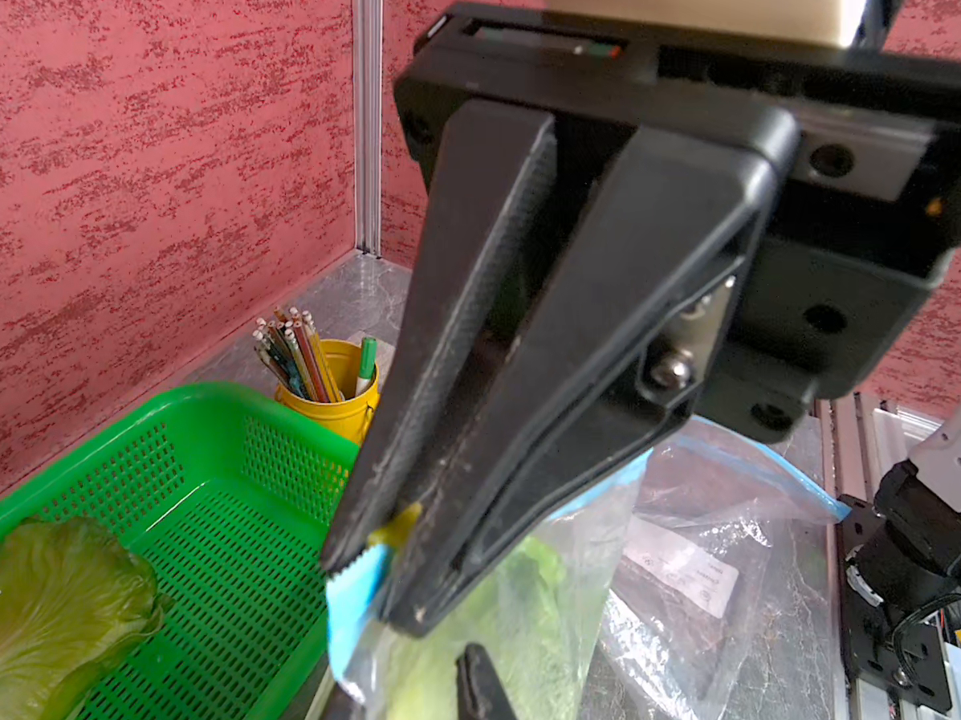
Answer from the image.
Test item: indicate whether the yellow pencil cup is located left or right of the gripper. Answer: My answer: left.
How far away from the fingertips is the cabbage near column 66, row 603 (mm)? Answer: The gap is 358 mm.
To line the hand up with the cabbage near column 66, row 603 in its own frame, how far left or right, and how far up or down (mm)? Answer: The gripper should go 229 mm left and 200 mm down.
